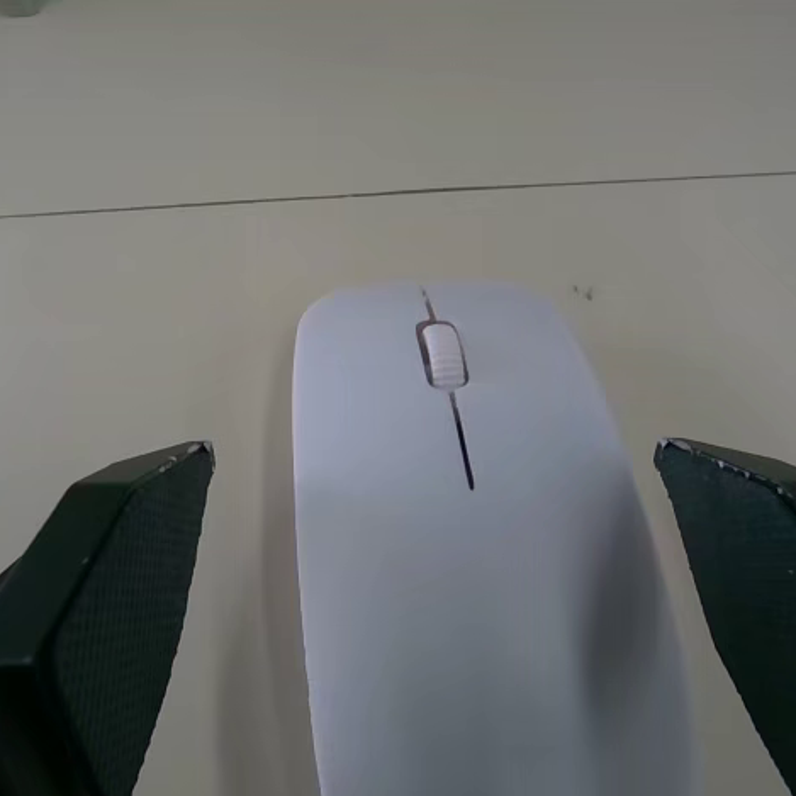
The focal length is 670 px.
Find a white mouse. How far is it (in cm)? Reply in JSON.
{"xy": [496, 666], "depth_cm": 8.9}
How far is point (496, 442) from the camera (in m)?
0.11
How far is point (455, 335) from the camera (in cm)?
12.9
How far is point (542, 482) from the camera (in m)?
0.10
